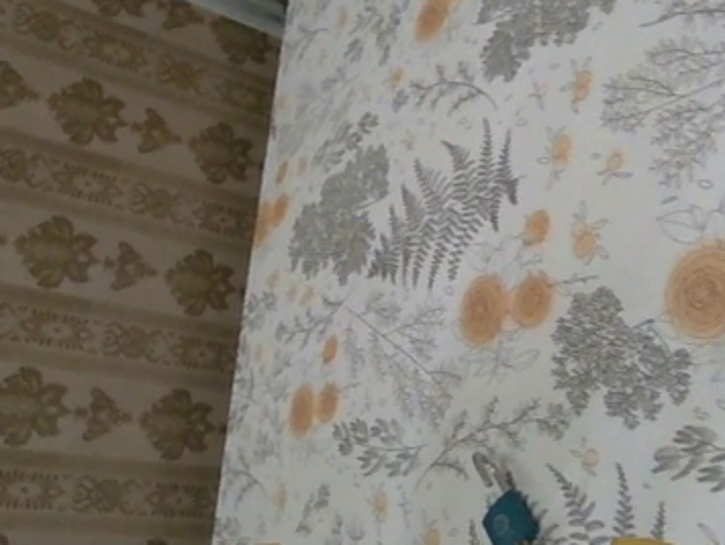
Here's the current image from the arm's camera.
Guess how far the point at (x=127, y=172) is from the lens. 80.6 centimeters
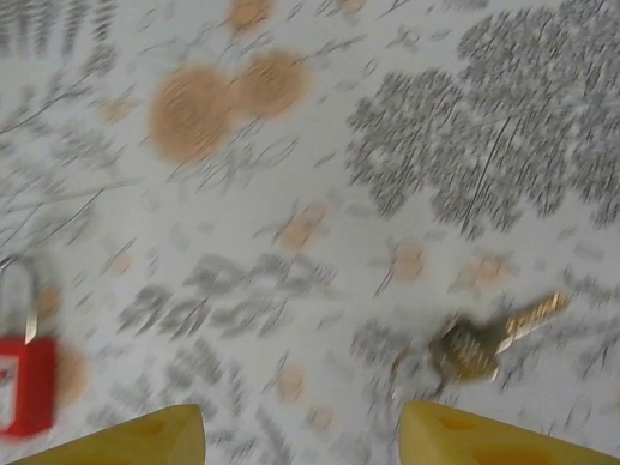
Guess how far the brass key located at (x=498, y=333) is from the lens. 17.2 centimeters
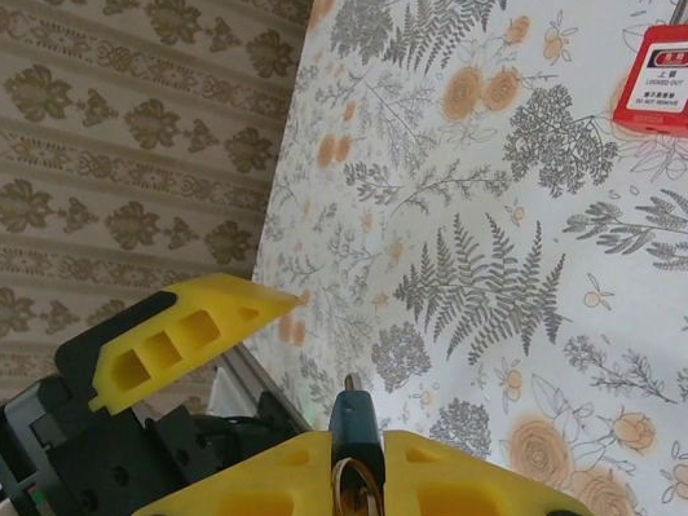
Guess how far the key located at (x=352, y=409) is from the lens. 10.0 centimeters
